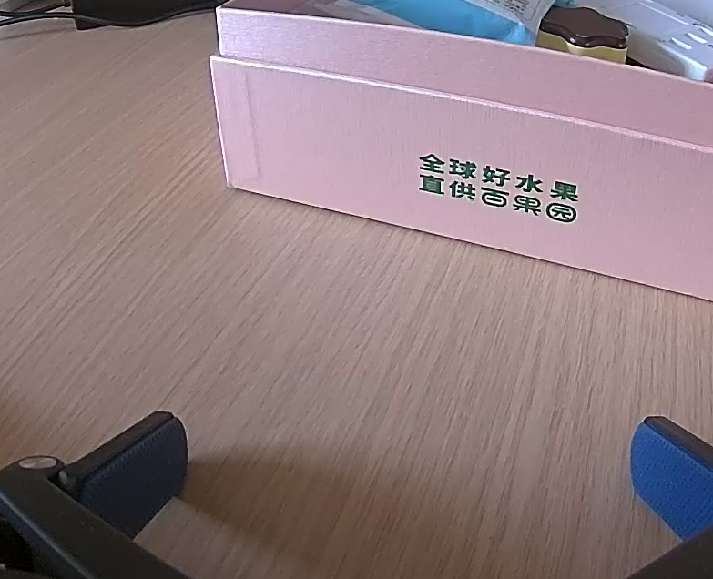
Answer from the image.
Q1. The box at (x=516, y=157) is how far from the camera? Round it. Tell me briefly.
A1. It's roughly 19cm from the lens.

Q2. Report the depth value at the spot at pixel (x=681, y=556). Round it. Tell me briefly.
A2. 7cm, roughly.

Q3. What's the depth of the spot at pixel (x=539, y=190) in this frame? Round it. Tell me briefly.
A3. That's 19cm.

Q4. farther from camera: the spot at pixel (x=181, y=58) or the spot at pixel (x=293, y=137)? Tell me briefly.
A4. The spot at pixel (x=181, y=58) is the farther one.

